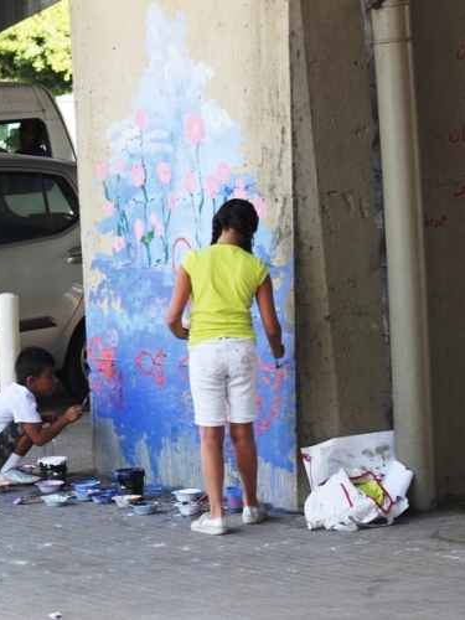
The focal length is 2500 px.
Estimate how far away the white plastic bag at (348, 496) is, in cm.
1114.0
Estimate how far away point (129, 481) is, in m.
12.471
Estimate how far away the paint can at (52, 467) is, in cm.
1319.9
